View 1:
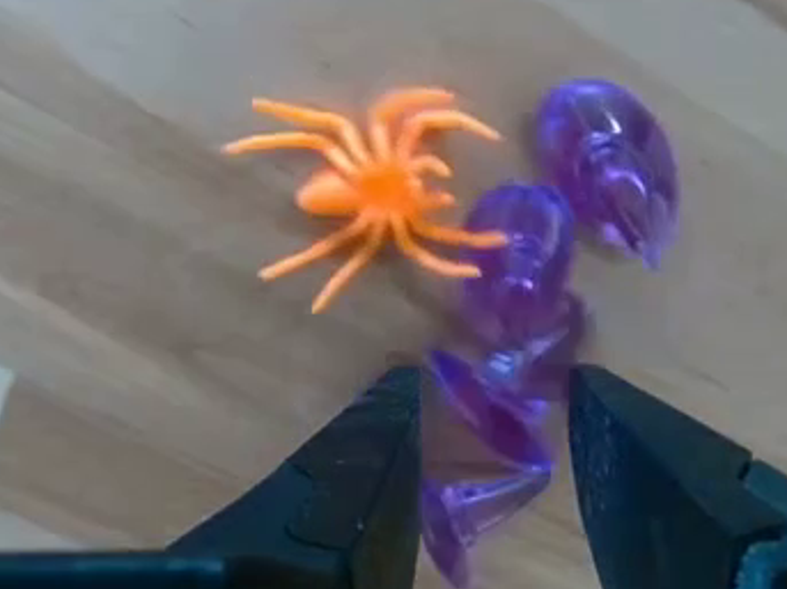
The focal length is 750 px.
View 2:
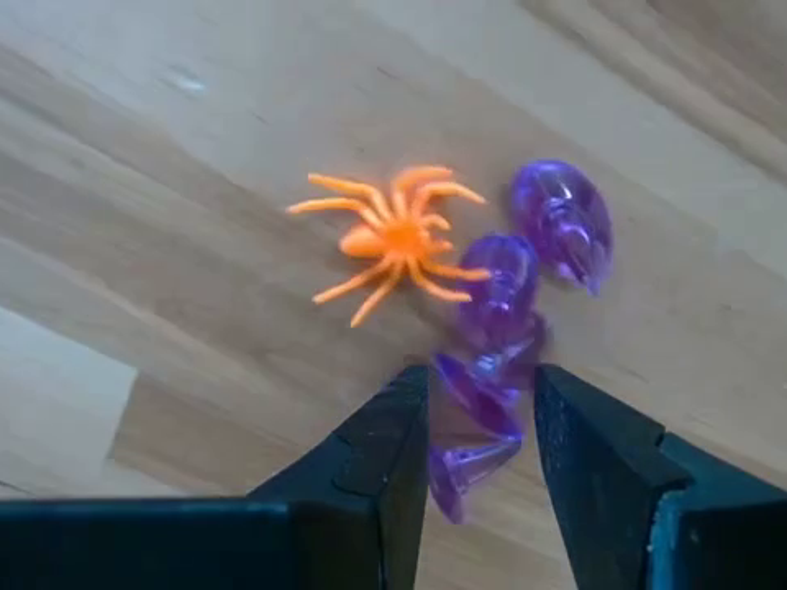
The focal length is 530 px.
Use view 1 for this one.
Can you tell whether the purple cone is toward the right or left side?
right
